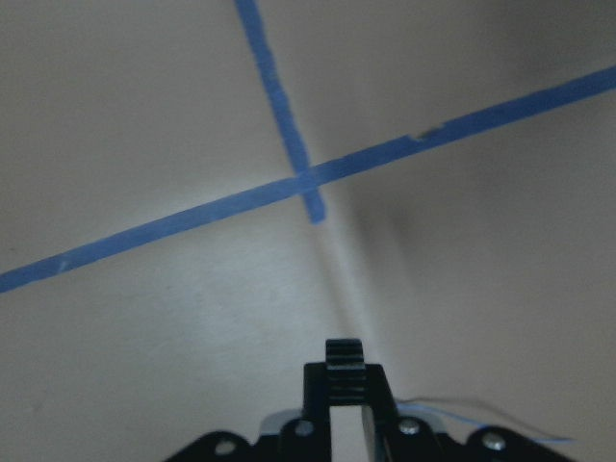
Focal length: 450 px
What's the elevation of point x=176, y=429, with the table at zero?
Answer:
Relative to the table, the height of point x=176, y=429 is 0.0 cm.
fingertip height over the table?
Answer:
To bring its tips level with the table, the hand must descend 7.5 cm.
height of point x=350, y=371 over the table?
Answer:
Measured up from the table, point x=350, y=371 is at 8.7 cm.
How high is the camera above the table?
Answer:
The camera is 22.6 cm above the table.
